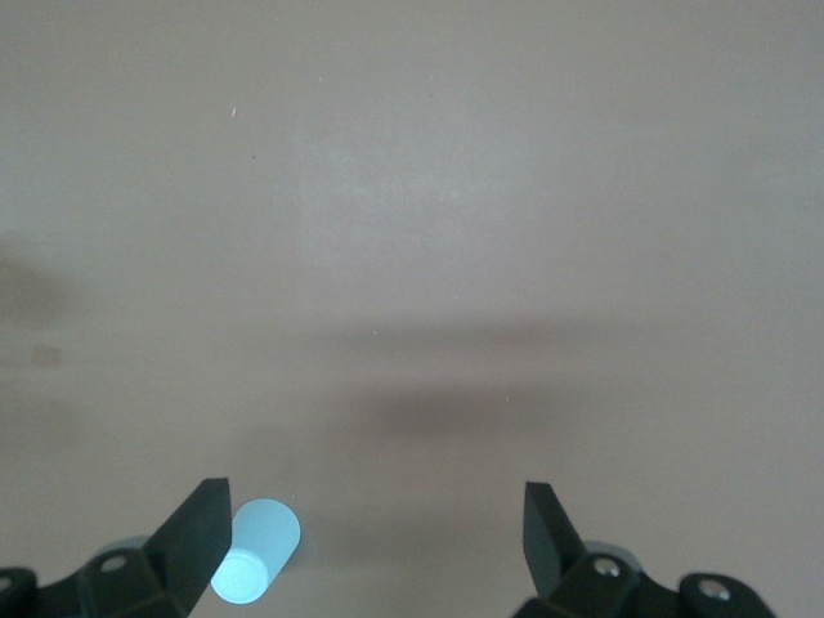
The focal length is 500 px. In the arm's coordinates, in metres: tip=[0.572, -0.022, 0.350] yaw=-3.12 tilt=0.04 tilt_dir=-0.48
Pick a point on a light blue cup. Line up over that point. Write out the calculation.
Light blue cup: pixel (264, 524)
Going straight down, the gripper lands at: (413, 335)
Gap right in the picture ≈ -0.154 m
Gap up in the picture ≈ -0.189 m
Picture right, in the arm's axes = (cos(yaw), sin(yaw)) = (cos(-3.12), sin(-3.12)) = (-1.000, -0.022)
Picture up, in the arm's axes = (-sin(yaw), cos(yaw)) = (0.022, -1.000)
Move = gap right × picture right + gap up × picture up = -0.154 × (-1.000, -0.022) + (-0.189) × (0.022, -1.000) = (0.150, 0.192) m
Target = tip + move = (0.572, -0.022) + (0.150, 0.192) = (0.722, 0.170) m
Length of the move = √(0.150² + 0.192²) = 0.244 m
Lined up before the move (within 0.02 m)? 0.244 ≥ 0.02, so no
